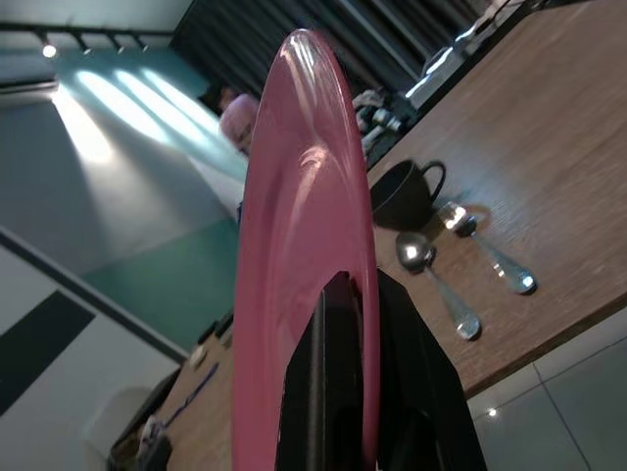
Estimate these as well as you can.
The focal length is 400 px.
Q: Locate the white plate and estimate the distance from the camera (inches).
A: no white plate in this image
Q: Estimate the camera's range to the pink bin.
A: not in frame
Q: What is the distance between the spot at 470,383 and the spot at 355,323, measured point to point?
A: 8.7 in
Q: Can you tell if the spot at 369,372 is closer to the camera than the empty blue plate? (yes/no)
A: no empty blue plate visible
